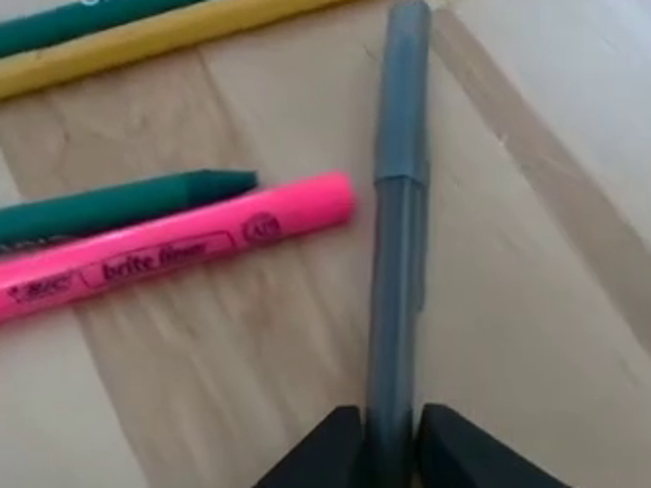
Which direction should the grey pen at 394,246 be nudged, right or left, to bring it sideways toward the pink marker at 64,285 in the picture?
left

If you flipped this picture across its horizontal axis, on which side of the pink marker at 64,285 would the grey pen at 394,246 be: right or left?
right

